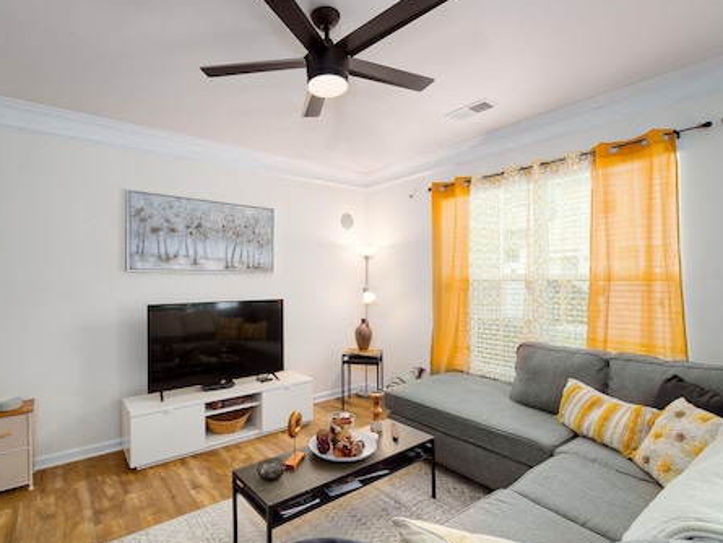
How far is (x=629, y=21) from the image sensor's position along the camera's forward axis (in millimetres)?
2171

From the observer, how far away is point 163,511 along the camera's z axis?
2.10m

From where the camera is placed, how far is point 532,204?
132 inches

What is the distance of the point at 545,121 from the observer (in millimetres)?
3299

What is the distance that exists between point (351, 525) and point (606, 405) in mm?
1582

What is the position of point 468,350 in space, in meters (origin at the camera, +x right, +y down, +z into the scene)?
(0.95, 0.74, 3.66)

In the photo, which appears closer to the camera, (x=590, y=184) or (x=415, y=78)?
(x=415, y=78)

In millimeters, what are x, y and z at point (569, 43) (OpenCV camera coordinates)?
(1100, -1231, 2314)

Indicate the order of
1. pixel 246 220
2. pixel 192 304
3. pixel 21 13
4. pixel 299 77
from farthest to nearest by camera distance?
pixel 246 220, pixel 192 304, pixel 299 77, pixel 21 13

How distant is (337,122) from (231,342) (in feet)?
6.66

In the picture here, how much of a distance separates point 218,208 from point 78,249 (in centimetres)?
117

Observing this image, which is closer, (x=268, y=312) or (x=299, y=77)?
(x=299, y=77)

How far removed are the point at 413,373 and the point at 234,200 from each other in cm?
253

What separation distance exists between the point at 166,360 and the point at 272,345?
3.13 ft

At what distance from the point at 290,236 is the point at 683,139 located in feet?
10.1

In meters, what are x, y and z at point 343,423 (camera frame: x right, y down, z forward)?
(-0.12, 0.85, 2.11)

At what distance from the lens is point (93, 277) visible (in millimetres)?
2764

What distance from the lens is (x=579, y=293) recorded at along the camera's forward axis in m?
3.13

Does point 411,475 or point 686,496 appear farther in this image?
point 411,475

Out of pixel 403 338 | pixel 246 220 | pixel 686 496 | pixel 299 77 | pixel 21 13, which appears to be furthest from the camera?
pixel 403 338

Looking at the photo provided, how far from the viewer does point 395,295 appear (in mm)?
4404

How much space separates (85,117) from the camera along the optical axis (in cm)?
271

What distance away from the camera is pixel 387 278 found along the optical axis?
4493 millimetres
